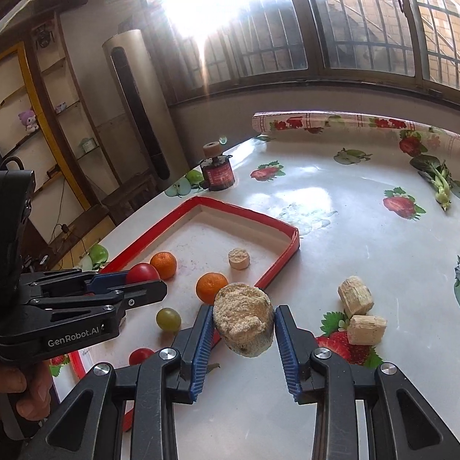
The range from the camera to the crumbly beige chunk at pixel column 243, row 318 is 10.9 cm.
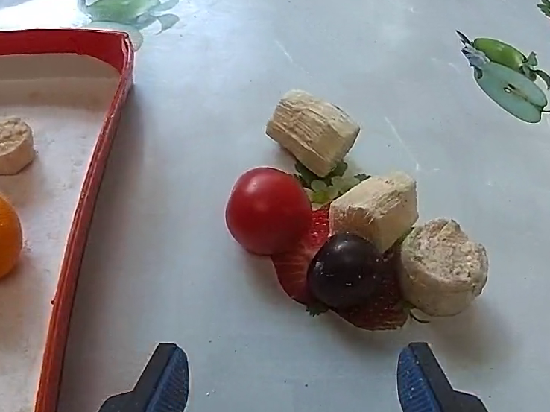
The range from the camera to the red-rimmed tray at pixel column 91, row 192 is 15.7 cm.
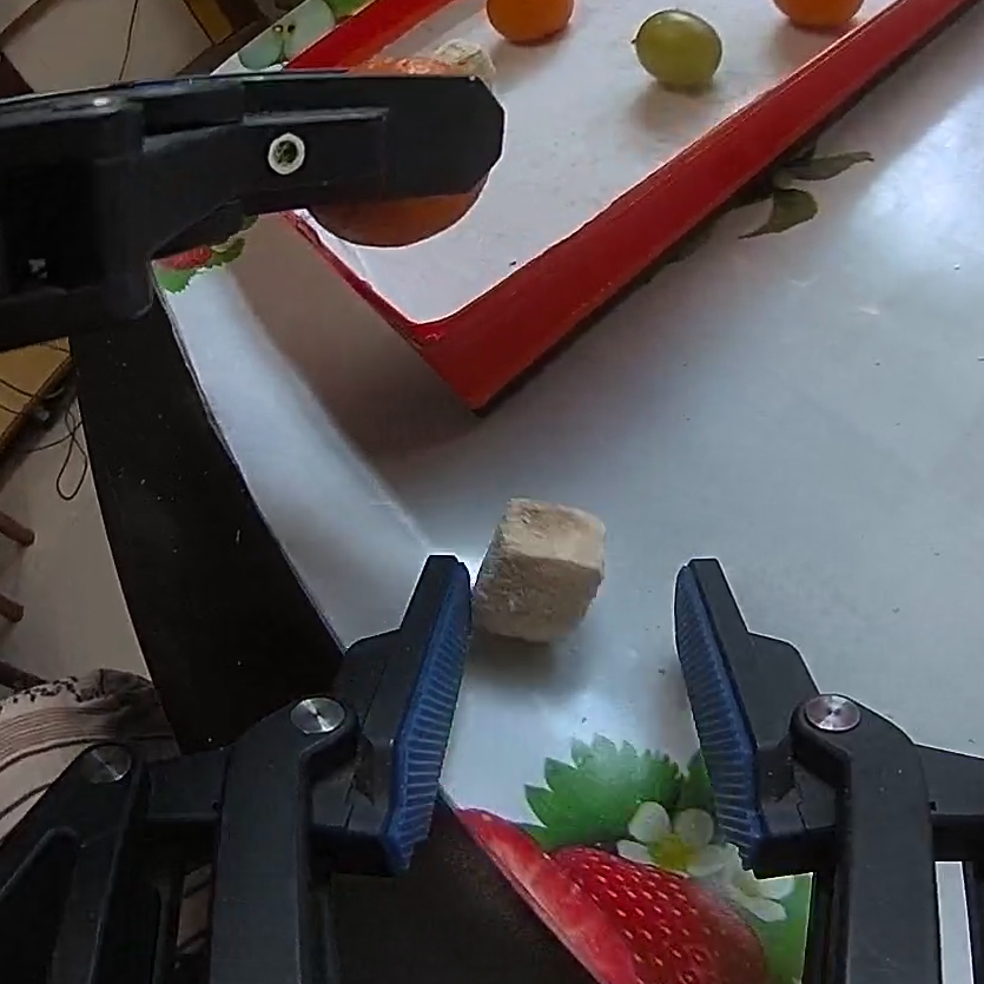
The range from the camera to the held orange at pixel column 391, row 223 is 11.3 cm.
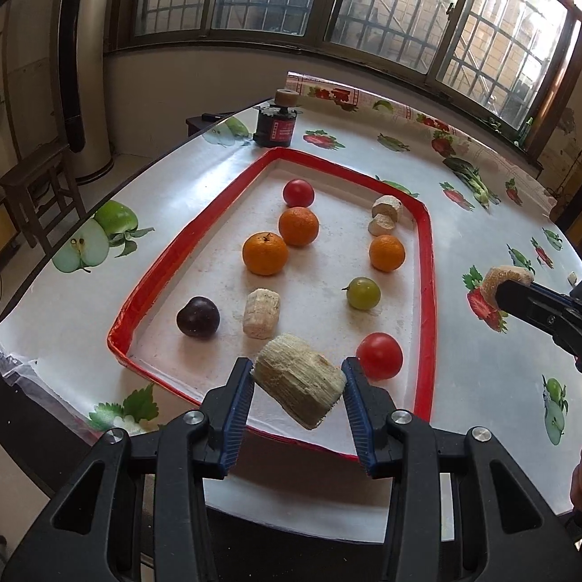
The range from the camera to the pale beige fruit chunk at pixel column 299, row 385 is 10.3 cm.
